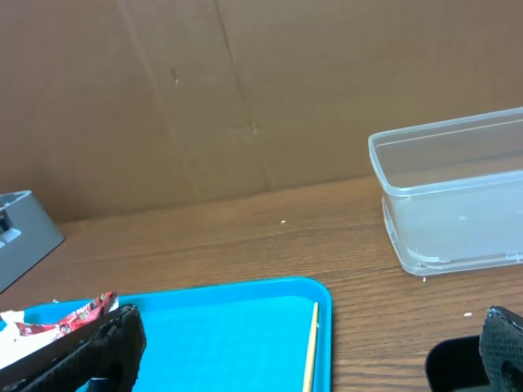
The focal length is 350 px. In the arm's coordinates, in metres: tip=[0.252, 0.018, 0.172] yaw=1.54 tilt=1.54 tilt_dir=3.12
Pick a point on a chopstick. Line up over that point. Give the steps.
Chopstick: pixel (315, 311)
Going straight down, the gripper lands: below the image
Offset right in the image ≈ -0.035 m
Offset up in the image ≈ 0.192 m
Image right, in the arm's axes = (cos(yaw), sin(yaw)) = (cos(1.54), sin(1.54)) = (0.031, 1.000)
Image up, in the arm's axes = (-sin(yaw), cos(yaw)) = (-1.000, 0.031)
Move = offset right · image right + offset up · image up = -0.035 · (0.031, 1.000) + 0.192 · (-1.000, 0.031) = (-0.193, -0.029) m
Target = tip + move = (0.252, 0.018) + (-0.193, -0.029) = (0.059, -0.011) m
Distance to move = √((-0.193)² + (-0.029)²) = 0.195 m
Lined up before moving (within 0.02 m)? 0.195 ≥ 0.02, so no
